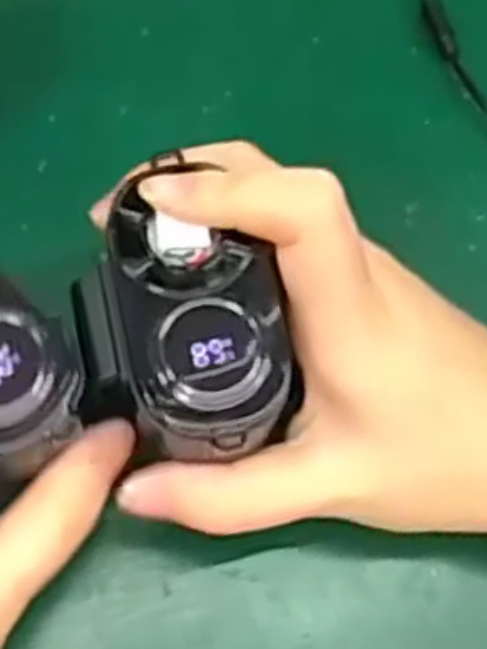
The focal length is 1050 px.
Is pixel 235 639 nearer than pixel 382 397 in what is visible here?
No

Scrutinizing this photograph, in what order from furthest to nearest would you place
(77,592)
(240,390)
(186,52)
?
(186,52)
(77,592)
(240,390)

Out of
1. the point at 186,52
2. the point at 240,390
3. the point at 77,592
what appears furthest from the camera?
the point at 186,52

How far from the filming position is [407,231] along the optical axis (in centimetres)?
34.7

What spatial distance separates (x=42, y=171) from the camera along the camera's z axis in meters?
0.341

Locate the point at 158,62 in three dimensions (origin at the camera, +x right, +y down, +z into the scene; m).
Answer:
(-0.030, -0.091, 0.357)

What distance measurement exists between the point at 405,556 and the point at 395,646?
2.5 cm

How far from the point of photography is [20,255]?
0.332m

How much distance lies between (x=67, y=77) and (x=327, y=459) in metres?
0.167

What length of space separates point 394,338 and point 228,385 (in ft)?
0.145

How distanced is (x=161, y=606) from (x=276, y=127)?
160mm

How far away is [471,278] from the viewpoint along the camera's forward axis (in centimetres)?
34.5

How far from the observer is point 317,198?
237 mm

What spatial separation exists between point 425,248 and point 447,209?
16mm

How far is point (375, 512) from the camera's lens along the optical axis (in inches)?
10.53

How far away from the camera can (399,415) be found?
0.848 ft

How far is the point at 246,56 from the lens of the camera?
362 mm

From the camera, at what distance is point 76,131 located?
0.347m

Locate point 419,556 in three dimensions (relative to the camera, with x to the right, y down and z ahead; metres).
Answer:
(0.049, 0.065, 0.307)

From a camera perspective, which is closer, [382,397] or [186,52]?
[382,397]

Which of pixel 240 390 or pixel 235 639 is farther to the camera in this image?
pixel 235 639

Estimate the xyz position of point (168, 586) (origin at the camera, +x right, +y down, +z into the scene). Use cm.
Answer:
(-2.2, 7.3, 30.0)

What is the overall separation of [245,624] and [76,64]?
190 millimetres
